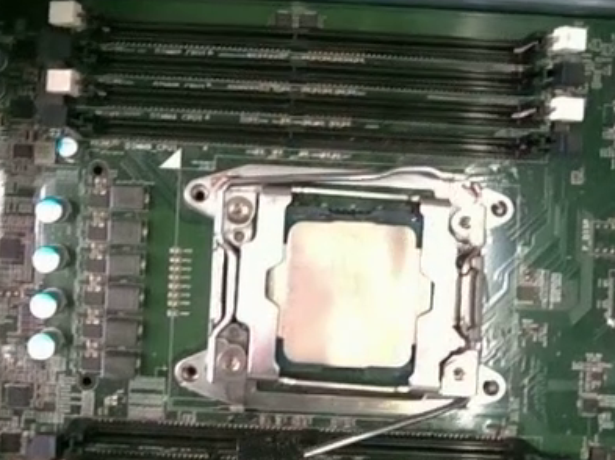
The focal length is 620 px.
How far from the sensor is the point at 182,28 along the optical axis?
18.8cm

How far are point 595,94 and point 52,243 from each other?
178 millimetres

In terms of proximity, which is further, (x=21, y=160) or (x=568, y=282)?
(x=568, y=282)

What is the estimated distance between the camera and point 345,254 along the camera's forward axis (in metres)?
0.189

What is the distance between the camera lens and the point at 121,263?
18.2 cm

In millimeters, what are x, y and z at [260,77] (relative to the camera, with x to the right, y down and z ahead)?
(-15, -47, 192)

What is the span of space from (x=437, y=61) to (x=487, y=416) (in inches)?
4.43

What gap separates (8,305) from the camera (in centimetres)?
18.4

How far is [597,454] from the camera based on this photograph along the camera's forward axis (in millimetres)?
205

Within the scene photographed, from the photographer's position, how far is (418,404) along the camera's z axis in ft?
0.649

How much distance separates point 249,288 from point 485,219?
0.252ft

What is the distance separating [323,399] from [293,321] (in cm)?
2.8

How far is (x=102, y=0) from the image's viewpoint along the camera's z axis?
0.187 m

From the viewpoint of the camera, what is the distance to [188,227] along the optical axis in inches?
7.51

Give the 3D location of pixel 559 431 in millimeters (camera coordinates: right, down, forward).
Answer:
(79, 63, 205)
